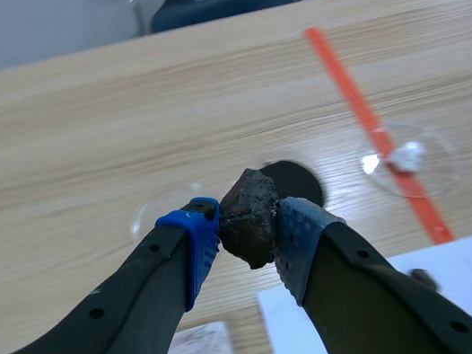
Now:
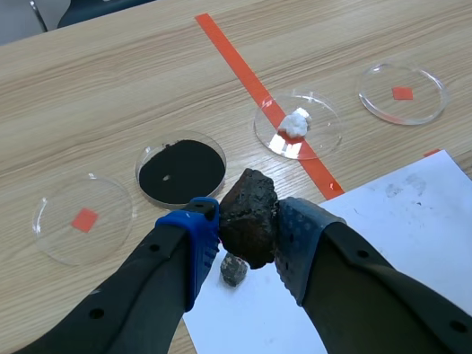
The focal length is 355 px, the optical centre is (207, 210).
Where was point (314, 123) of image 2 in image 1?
[427, 158]
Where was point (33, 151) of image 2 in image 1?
[137, 152]
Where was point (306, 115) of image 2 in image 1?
[419, 148]
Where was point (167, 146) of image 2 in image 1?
[267, 164]
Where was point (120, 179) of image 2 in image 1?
[218, 192]
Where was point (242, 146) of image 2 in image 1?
[345, 173]
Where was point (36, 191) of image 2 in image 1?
[137, 193]
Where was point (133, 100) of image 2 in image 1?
[236, 111]
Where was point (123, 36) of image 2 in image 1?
[230, 44]
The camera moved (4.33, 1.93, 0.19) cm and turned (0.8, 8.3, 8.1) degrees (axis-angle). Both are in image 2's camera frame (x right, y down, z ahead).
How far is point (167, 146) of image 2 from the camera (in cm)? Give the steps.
Match in image 1: (267, 164)
Lens distortion: small
Without the rotation = (267, 164) rotated by (-0.8, -8.3, -8.1) degrees = (209, 165)
Shift in x = 209 - 167 = 42 px
Pixels from centre = 209 - 207 = 2 px
Depth = (focal length * move right - pixels from centre * move ahead) / shift = (355 * 4.33 - 2 * 0.19) / 42 = (1537.15 - 0.38) / 42 = 1536.77 / 42 = 36.6 cm
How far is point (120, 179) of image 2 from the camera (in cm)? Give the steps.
Match in image 1: (218, 192)
Lens distortion: small
Without the rotation = (218, 192) rotated by (-0.8, -8.3, -8.1) degrees = (164, 199)
Shift in x = 164 - 120 = 44 px
Pixels from centre = 164 - 207 = -43 px
Depth = (focal length * move right - pixels from centre * move ahead) / shift = (355 * 4.33 - (-43) * 0.19) / 44 = (1537.15 - (-8.17)) / 44 = 1545.32 / 44 = 35.1 cm
